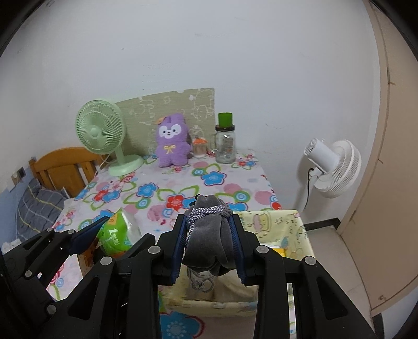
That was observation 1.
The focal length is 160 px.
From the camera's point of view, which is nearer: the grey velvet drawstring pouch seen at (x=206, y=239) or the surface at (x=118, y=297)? the surface at (x=118, y=297)
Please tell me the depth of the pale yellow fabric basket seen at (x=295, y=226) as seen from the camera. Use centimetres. 22.7 centimetres
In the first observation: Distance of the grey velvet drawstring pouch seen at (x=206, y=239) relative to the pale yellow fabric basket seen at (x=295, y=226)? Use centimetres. 20.1 centimetres
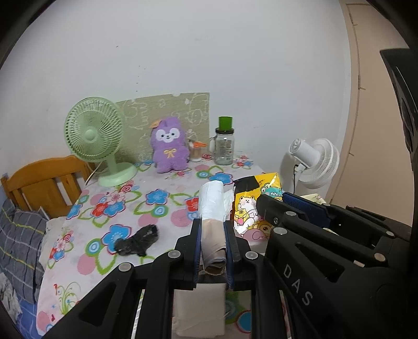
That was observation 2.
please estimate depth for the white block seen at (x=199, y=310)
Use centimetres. 17.2 centimetres
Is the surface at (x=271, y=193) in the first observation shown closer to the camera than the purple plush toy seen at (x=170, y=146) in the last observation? yes
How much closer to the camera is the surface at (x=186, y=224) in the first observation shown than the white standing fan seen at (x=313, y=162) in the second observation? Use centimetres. 58.1 centimetres
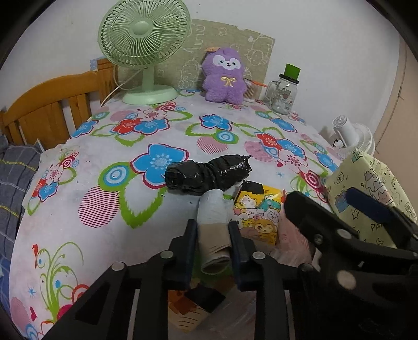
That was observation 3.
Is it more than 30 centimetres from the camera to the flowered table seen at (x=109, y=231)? no
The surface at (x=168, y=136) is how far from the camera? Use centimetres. 26.8 centimetres
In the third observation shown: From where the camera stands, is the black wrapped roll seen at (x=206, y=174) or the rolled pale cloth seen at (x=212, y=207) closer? the rolled pale cloth
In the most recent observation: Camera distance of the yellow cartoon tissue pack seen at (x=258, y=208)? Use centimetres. 15.3 centimetres
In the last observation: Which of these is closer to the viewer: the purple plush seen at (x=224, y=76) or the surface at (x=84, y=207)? the surface at (x=84, y=207)
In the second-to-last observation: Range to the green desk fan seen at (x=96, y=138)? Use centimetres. 37.2 centimetres
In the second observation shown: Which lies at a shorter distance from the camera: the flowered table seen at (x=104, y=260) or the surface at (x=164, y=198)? the flowered table seen at (x=104, y=260)
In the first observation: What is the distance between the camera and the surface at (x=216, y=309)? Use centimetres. 13.0 centimetres
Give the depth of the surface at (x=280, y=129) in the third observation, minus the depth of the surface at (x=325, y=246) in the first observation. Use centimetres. -56.7 centimetres
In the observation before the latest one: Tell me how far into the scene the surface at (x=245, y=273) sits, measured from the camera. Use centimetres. 6.5 centimetres
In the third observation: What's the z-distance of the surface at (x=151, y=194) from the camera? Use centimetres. 17.8 centimetres
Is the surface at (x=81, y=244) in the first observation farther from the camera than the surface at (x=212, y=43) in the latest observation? no
